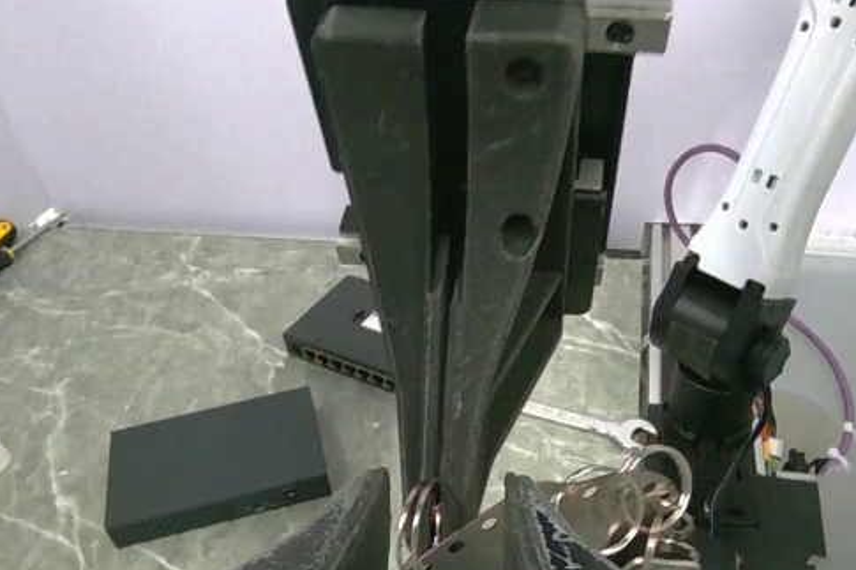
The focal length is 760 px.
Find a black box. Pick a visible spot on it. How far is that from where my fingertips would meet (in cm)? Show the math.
Where the fingertips would meet: pixel (446, 486), depth ≈ 14.9 cm
Black box: pixel (223, 463), depth ≈ 57.0 cm
Forward = object depth - fingertip depth = 57.0 - 14.9 = 42.1 cm
Right of the fingertips ≈ -18.5 cm
Down from the fingertips ≈ 3.2 cm
Total distance = √(forward² + right² + down²) = √(42.1² + (-18.5)² + 3.2²) = 46.1 cm
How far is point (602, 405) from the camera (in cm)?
63.0
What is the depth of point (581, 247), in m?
0.20
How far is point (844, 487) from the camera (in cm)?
55.7
